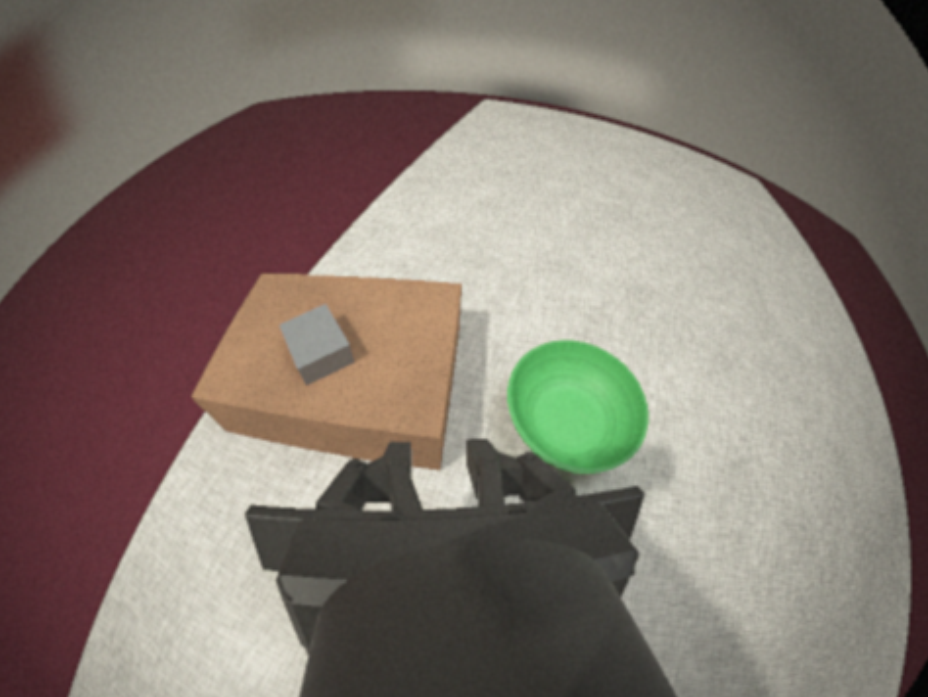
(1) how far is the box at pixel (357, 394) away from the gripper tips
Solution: It's 85 mm.
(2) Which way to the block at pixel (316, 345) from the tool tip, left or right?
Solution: It's left for the block at pixel (316, 345).
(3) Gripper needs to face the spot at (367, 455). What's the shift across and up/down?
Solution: Move 41 mm left and 45 mm down.
